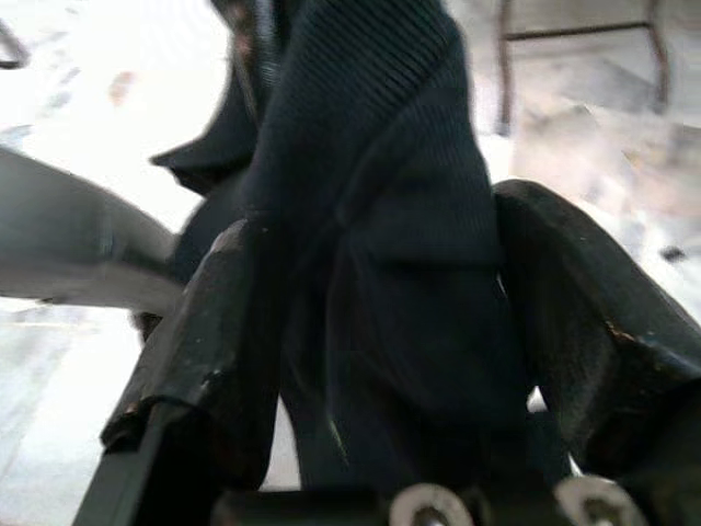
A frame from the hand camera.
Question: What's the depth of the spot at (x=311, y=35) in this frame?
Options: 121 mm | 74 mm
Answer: 74 mm

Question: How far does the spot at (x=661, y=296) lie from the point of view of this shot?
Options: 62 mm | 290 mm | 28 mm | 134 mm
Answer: 62 mm

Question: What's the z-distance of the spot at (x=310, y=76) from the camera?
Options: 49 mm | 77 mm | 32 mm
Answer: 77 mm

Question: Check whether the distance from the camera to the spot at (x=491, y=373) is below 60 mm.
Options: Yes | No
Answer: No

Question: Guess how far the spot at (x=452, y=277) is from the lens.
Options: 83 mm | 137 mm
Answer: 83 mm

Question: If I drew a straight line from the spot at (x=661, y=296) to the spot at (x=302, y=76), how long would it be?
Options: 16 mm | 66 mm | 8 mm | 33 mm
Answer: 66 mm

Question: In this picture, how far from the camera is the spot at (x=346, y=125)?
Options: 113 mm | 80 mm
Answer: 80 mm

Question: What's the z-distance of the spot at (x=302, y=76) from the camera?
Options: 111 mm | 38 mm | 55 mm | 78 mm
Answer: 78 mm

